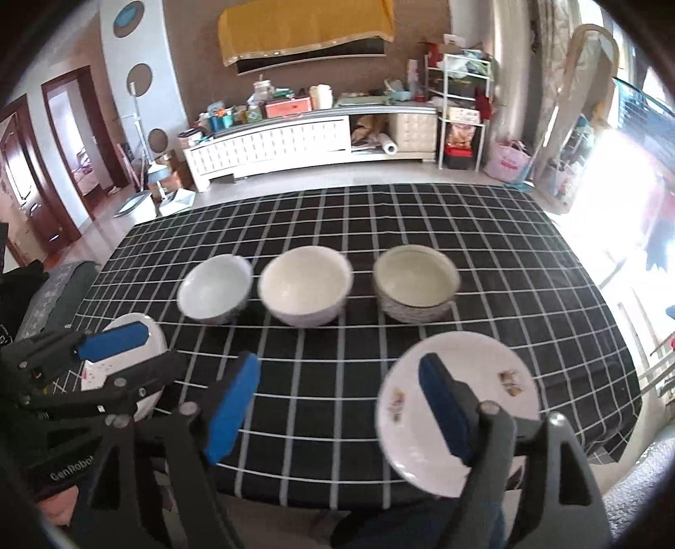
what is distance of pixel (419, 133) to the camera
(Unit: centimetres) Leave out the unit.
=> 140.6
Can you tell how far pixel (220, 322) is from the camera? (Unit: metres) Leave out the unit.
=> 0.299
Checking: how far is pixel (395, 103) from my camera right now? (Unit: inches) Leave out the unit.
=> 51.1
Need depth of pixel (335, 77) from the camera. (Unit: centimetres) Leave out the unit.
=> 134.3
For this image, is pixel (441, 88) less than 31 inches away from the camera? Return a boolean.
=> false
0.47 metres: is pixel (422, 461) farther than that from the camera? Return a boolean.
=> false
